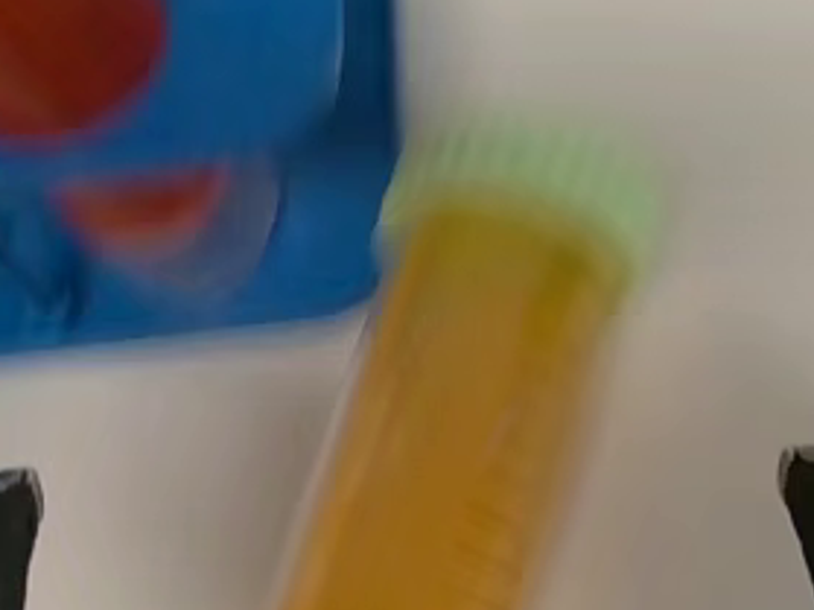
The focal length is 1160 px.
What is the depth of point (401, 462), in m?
0.137
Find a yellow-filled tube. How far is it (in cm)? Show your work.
Position in the image: (409, 547)
Edge pixels: (309, 520), (528, 591)
Apparent size = √((528 - 309)² + (591 - 520)²) = 230 px
Physical size ≈ 2.8 cm
Depth = focal length × physical size / apparent size = 1160 × 2.8 / 230 = 14.1 cm
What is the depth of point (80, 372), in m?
0.180
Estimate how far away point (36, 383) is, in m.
0.181
